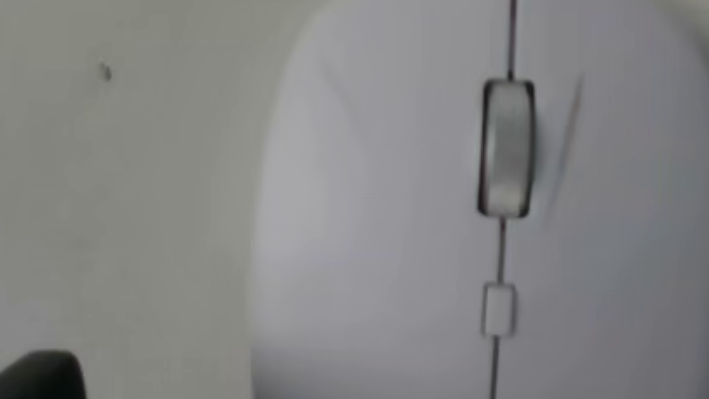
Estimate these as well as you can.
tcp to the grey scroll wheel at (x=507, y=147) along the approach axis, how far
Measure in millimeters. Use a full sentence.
The approach depth from the fingertips to the grey scroll wheel at (x=507, y=147) is about 22 mm.
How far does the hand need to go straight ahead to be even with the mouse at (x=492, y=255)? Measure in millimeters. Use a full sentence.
In the gripper's forward direction, the gap from the tips to the mouse at (x=492, y=255) measures 17 mm.
